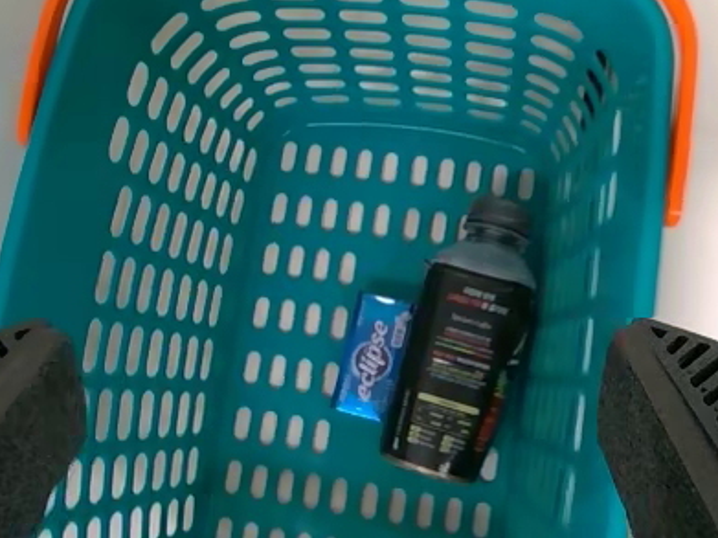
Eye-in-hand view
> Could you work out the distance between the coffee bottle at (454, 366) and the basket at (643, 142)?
17.0 cm
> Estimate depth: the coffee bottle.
39.8 cm
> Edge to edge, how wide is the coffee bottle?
6.8 cm
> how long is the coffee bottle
16.2 cm
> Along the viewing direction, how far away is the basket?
27.7 cm
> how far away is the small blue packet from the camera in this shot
44.7 cm
